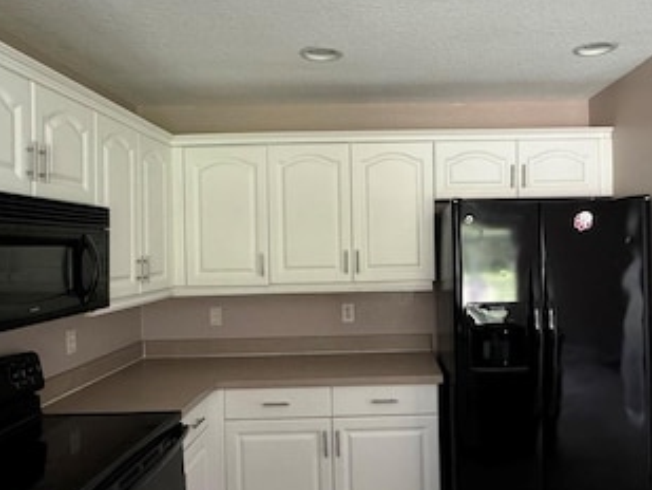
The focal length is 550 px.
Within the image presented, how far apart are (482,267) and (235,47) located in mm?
1441

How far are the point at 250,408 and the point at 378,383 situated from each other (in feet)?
2.14

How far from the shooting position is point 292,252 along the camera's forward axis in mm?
3051

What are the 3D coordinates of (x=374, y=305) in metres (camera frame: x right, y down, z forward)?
(0.32, 0.37, 3.32)

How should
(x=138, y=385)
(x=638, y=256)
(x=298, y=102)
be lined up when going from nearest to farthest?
(x=638, y=256)
(x=138, y=385)
(x=298, y=102)

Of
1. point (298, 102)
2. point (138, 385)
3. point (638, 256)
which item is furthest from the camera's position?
point (298, 102)

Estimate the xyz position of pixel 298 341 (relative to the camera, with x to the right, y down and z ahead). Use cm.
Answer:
(-14, 58, 336)

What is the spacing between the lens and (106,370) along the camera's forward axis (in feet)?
9.85

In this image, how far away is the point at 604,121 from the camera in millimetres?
2978

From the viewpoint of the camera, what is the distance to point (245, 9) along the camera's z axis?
203cm

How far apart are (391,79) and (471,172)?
0.66 metres

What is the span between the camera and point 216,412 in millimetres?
2734

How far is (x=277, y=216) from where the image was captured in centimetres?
306

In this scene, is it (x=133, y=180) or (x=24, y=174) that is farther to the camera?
(x=133, y=180)

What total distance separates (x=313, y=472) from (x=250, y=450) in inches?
13.1

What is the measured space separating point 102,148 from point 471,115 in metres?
2.06

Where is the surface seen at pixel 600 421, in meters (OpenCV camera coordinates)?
(1.25, 0.79, 2.35)

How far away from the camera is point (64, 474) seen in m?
1.70

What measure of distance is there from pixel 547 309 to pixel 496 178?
879mm

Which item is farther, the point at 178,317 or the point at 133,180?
the point at 178,317

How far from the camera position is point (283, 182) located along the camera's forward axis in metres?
3.06

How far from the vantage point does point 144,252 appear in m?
2.71
